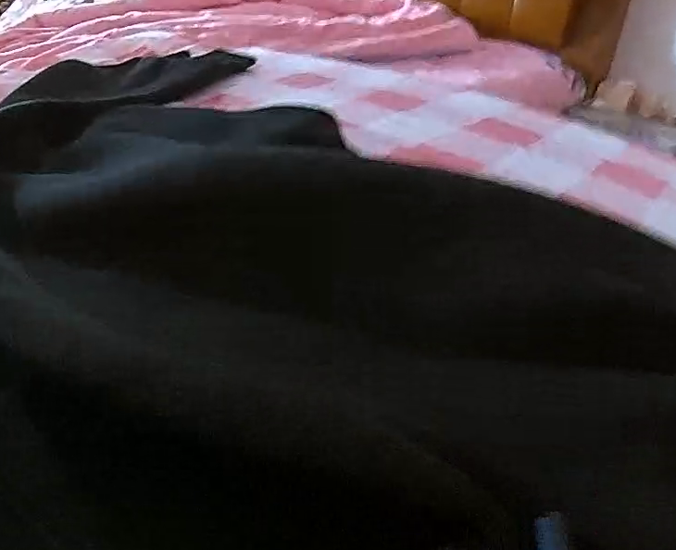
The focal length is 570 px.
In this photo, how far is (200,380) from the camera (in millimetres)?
155

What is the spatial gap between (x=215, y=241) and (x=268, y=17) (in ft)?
4.233

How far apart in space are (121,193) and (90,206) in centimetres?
1.7

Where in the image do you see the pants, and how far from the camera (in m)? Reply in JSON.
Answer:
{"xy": [330, 344], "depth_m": 0.188}

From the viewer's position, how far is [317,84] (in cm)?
56.0

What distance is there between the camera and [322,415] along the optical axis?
14.4 cm

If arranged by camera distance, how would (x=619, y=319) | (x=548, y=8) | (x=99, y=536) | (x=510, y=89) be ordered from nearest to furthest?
1. (x=99, y=536)
2. (x=619, y=319)
3. (x=510, y=89)
4. (x=548, y=8)

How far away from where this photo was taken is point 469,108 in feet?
1.683

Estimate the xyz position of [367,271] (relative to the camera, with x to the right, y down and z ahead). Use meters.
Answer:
(0.011, -0.001, 0.209)

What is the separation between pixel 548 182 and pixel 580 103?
1322 millimetres

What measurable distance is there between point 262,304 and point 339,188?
0.178ft

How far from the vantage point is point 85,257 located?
22.9 cm

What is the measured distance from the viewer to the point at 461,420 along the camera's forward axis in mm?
159

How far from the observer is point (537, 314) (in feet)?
0.615

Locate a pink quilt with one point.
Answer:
(274,11)

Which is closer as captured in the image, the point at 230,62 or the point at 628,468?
the point at 628,468

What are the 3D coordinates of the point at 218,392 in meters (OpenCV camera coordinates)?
(-0.033, 0.030, 0.152)

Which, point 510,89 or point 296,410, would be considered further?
point 510,89

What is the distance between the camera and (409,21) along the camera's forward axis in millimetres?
1371
